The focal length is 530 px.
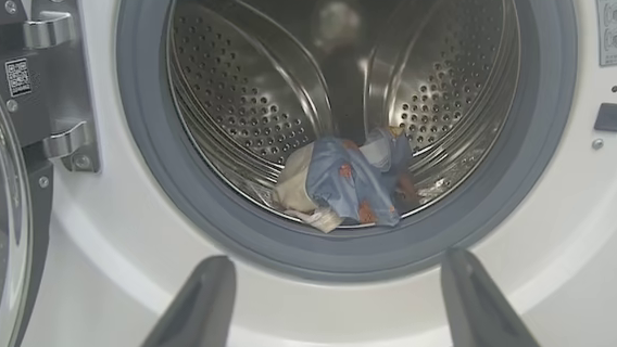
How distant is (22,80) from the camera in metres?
0.318

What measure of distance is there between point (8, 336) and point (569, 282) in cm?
39.2

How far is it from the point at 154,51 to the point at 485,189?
0.884 ft

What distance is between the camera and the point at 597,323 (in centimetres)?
43.7

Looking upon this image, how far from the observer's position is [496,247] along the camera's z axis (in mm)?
429

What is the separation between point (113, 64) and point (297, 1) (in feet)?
1.047

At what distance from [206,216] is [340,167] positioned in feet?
0.504

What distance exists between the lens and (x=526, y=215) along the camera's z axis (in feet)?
1.366

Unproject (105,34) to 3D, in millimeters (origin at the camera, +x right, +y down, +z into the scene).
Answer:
(-133, -92, 359)

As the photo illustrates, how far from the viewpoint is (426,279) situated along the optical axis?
44.5cm

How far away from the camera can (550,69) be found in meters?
0.363

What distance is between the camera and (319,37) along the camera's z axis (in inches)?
25.52

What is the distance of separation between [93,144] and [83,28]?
0.081m

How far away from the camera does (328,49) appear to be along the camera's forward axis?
2.147 ft

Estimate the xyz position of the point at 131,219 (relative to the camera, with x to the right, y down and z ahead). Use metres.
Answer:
(-0.134, 0.036, 0.417)

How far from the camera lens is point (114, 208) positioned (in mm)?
413

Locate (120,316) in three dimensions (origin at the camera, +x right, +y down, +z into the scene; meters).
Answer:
(-0.150, 0.115, 0.436)

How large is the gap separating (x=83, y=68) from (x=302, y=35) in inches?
13.14
